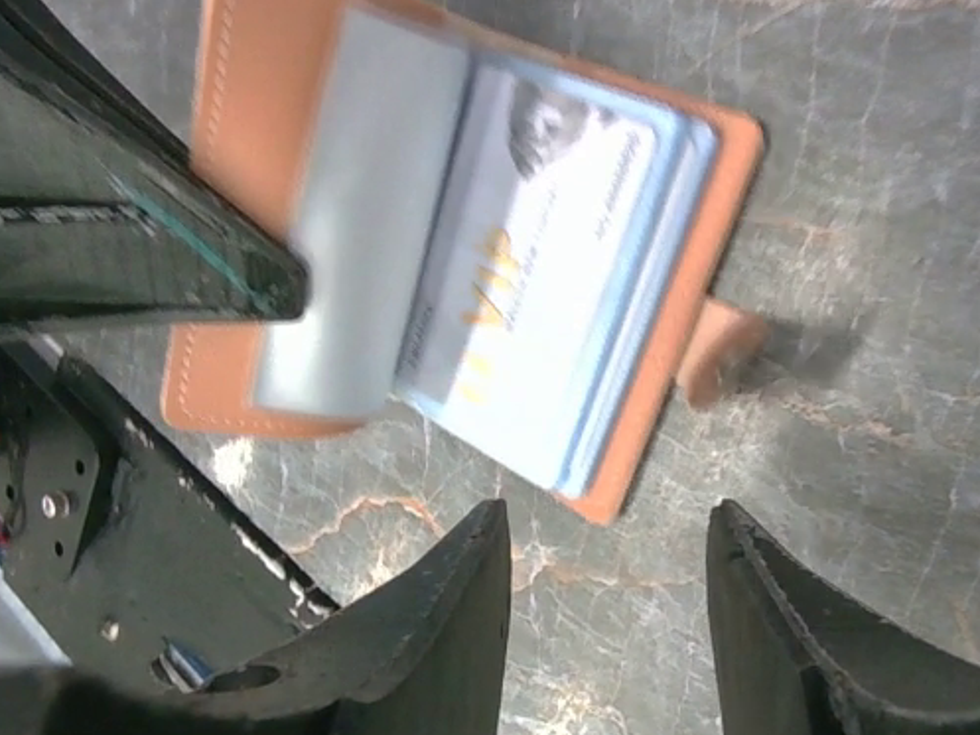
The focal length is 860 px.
Question: how far forward along the tool axis is the pale VIP card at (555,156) relative to the finger tips
Measure in cm.
Answer: Still 9.6 cm.

Question: From the wrist camera view, is the pale VIP card on the gripper's left side? (Y/N)
Answer: Y

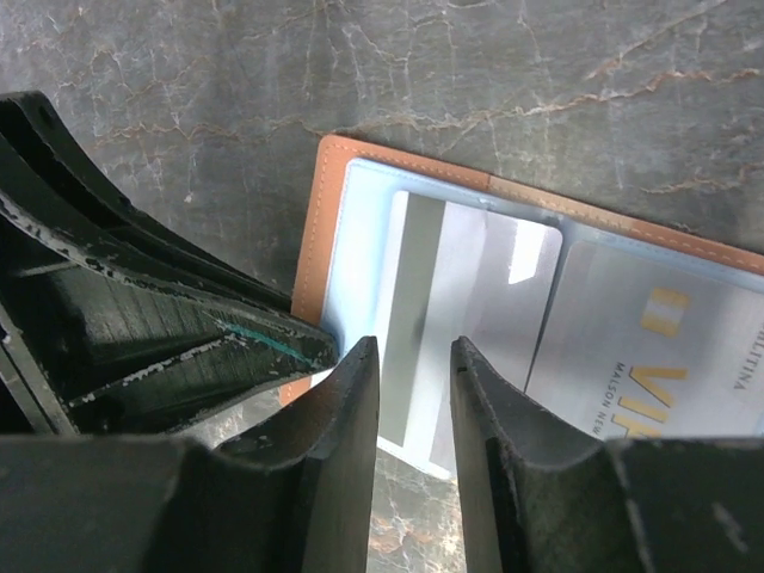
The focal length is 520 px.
Question: From the wrist camera view, is the pale VIP card at (666,358) on the gripper's left side? (Y/N)
Answer: N

